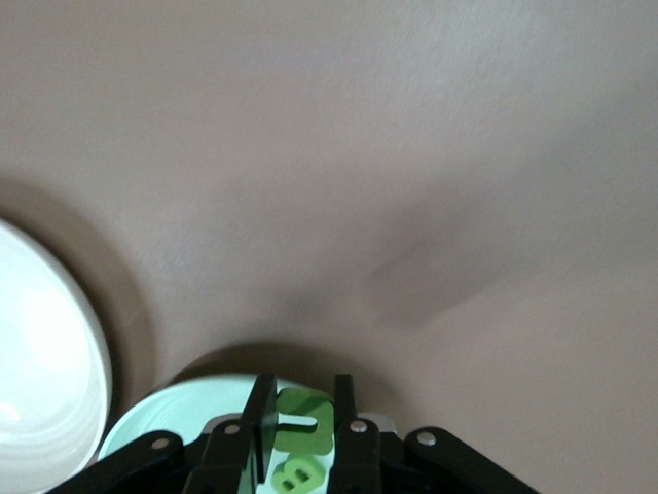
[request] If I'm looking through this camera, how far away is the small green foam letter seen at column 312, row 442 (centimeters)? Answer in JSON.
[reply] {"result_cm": 14.8}
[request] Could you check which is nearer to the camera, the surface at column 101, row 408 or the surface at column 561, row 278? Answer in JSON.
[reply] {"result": "surface at column 561, row 278"}
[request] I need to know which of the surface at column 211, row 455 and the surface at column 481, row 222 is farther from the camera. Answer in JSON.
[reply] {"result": "surface at column 481, row 222"}
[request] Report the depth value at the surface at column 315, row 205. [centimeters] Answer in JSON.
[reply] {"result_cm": 20.8}
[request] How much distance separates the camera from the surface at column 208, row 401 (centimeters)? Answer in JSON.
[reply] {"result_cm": 23.9}
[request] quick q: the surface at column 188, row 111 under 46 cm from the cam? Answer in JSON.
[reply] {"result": true}
